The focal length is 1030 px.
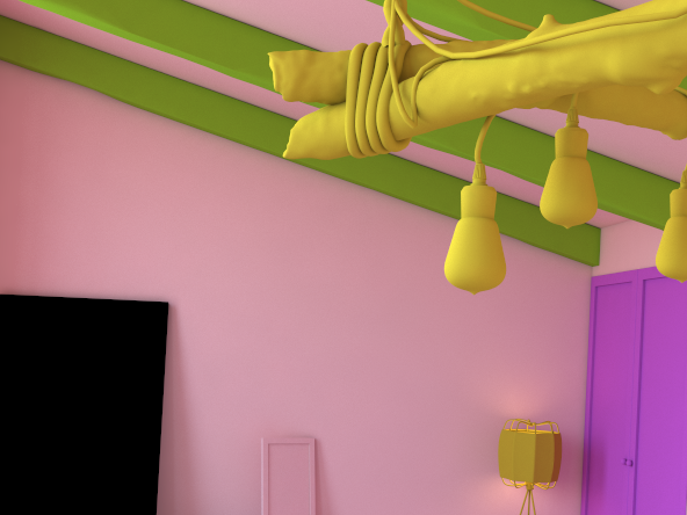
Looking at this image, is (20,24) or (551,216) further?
(20,24)

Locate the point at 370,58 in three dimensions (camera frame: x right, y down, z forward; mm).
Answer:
(47, -341, 1798)

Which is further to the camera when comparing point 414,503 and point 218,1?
point 414,503

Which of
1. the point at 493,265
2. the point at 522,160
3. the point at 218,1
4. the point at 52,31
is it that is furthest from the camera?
the point at 52,31

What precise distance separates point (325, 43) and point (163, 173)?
2.25m

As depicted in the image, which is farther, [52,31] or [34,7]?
[52,31]

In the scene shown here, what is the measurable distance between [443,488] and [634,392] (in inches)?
63.1

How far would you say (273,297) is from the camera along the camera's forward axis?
7477 mm

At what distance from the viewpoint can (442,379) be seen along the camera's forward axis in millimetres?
7605

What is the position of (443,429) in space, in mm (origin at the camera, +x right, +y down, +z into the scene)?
(747, 1282, 7575)

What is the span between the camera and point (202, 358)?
7.37m

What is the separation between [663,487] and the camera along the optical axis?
6404mm

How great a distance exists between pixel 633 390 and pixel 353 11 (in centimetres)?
341

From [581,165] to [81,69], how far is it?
6016 mm

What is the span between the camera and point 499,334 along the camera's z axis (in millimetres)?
7694

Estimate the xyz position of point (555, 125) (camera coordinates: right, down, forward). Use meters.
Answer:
(1.17, -0.72, 5.71)

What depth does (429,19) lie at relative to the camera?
4.05 metres

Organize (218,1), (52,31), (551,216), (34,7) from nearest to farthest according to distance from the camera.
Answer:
1. (551,216)
2. (218,1)
3. (34,7)
4. (52,31)

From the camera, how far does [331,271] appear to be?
7.55m

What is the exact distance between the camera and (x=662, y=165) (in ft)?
19.0

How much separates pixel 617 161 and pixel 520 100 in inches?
180

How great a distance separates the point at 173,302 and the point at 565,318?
2.93m

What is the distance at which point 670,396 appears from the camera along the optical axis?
6416 mm
